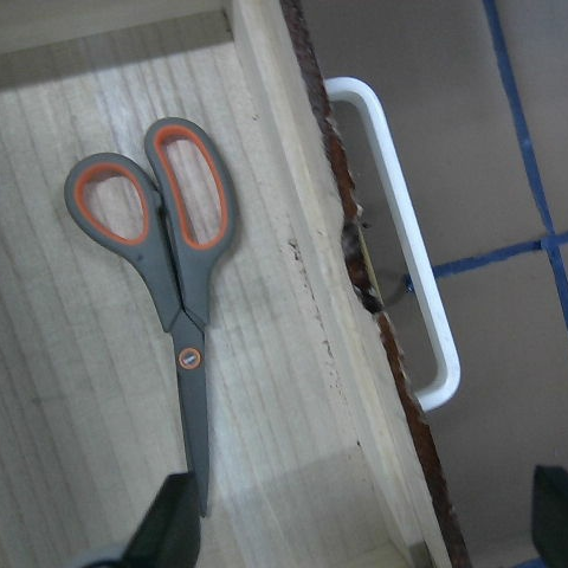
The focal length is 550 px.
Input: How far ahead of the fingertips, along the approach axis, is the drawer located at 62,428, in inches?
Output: 4.2in
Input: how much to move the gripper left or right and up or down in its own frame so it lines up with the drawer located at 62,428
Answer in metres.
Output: Left: 0.140m, down: 0.023m
